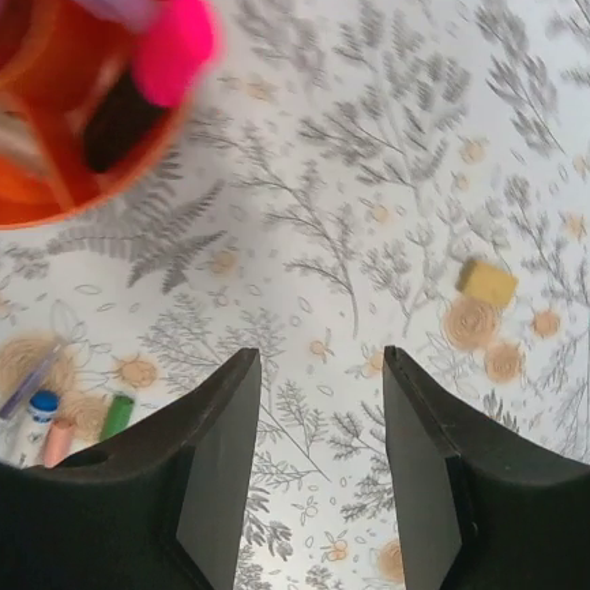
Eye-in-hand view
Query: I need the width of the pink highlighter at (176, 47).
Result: 2.0cm
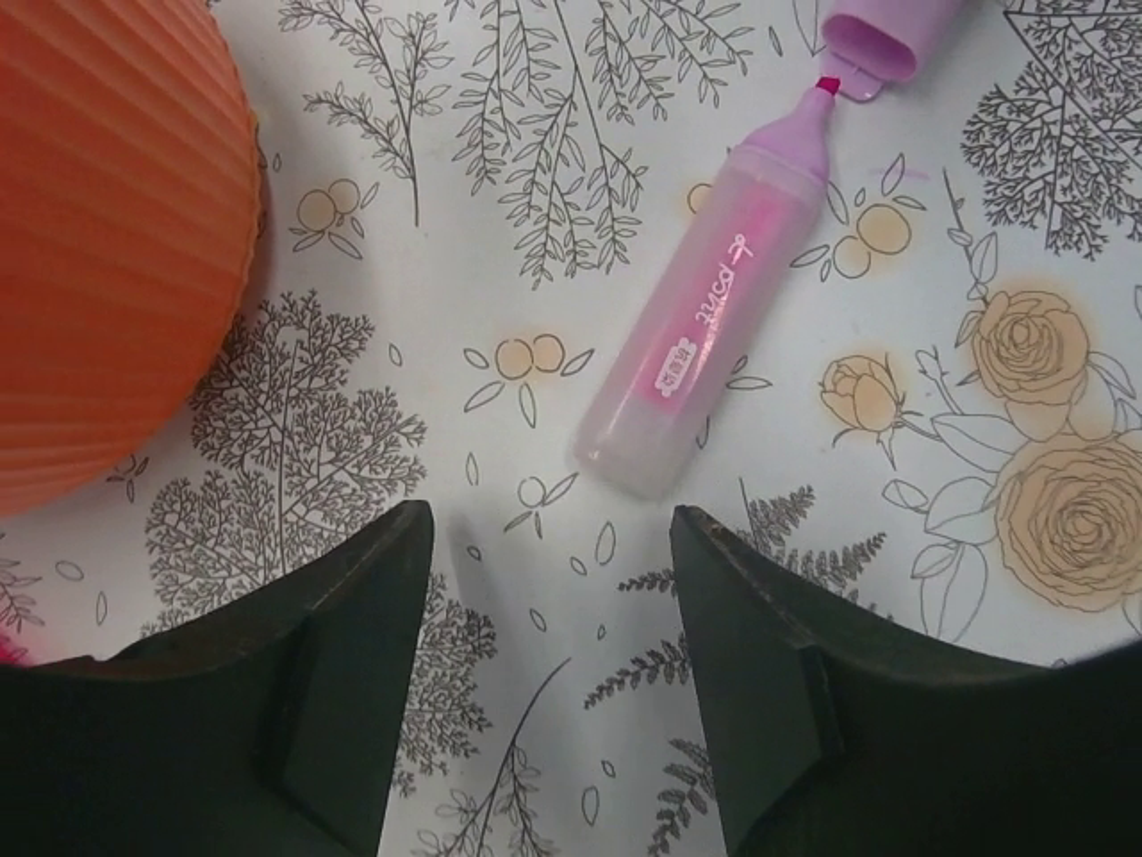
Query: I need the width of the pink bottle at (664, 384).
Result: 2.4cm
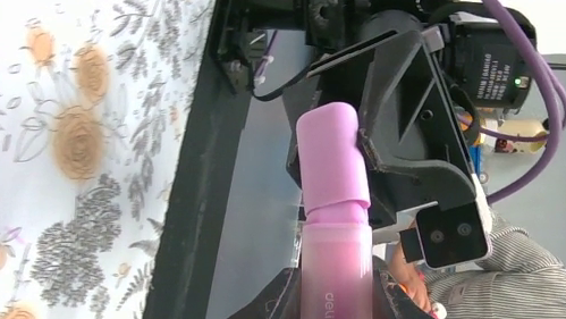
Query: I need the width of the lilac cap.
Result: 2.1cm
